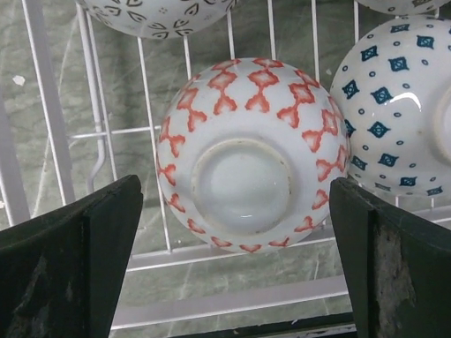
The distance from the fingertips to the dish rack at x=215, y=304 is 2.9 inches.
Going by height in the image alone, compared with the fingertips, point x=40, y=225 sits lower.
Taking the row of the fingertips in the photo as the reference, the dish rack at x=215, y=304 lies below it.
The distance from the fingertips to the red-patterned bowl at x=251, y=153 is 0.6 inches.
